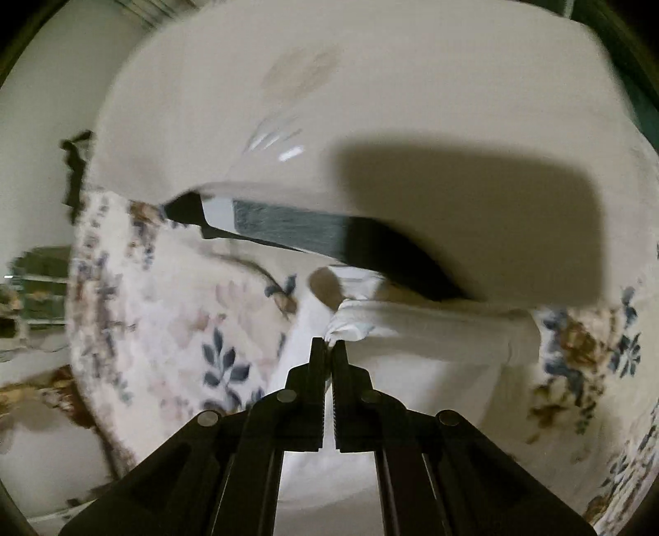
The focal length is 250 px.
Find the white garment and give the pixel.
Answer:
(433,351)

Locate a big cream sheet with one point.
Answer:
(370,103)

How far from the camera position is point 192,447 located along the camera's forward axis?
48 mm

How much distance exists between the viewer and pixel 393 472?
46 millimetres

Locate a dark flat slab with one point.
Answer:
[297,227]
